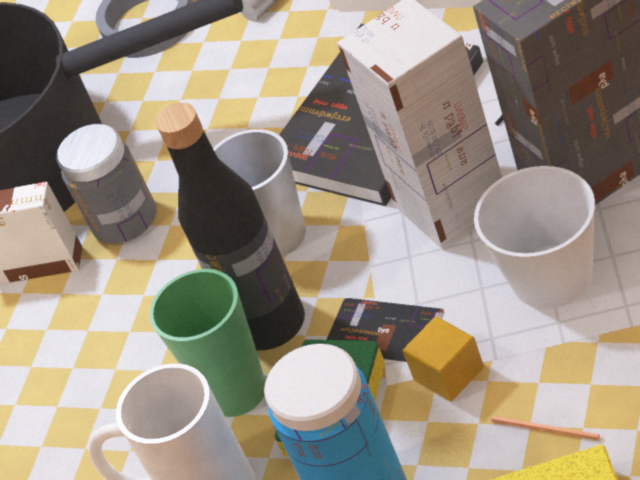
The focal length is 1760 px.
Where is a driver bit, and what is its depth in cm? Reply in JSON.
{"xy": [545, 428], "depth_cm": 126.2}
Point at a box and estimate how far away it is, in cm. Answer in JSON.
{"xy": [423, 117], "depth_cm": 131.6}
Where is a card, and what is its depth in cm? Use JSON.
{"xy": [382, 324], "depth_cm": 137.3}
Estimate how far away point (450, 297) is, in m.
1.374
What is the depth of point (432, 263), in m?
1.403
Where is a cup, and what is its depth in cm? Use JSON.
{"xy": [538, 225], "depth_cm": 136.5}
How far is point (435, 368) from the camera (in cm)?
128.1
